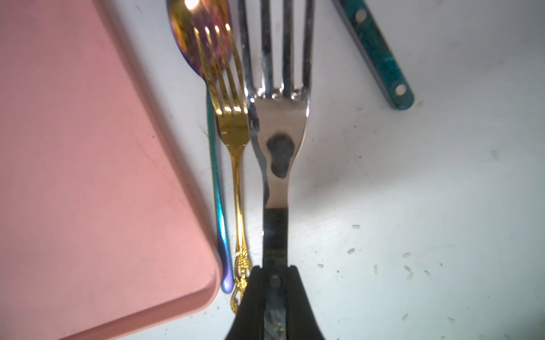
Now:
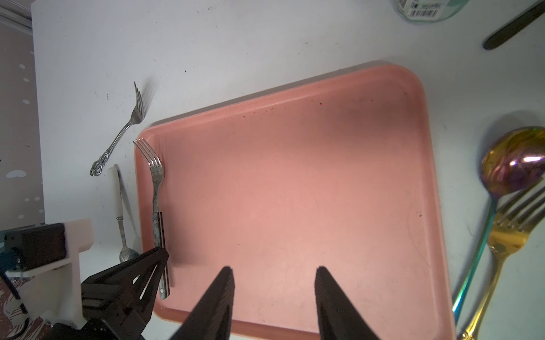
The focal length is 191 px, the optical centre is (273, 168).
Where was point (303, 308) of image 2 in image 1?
[94, 299]
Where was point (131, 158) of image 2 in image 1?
out of view
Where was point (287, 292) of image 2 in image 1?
[70, 289]
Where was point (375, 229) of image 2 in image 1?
[118, 172]
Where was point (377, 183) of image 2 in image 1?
[97, 112]
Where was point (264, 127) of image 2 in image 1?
out of view
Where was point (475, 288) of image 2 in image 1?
[231, 198]
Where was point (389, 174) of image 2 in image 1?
[103, 95]
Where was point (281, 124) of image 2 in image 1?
out of view
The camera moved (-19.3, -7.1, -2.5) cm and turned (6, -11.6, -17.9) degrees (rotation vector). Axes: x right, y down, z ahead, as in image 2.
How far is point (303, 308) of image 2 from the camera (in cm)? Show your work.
Match in image 1: (94, 299)
Lens distortion: small, but non-square pixels can throw off triangulation
Depth ≈ 22.3 cm
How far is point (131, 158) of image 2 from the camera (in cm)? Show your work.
Match in image 1: out of view, so can't triangulate
Depth ≈ 32.2 cm
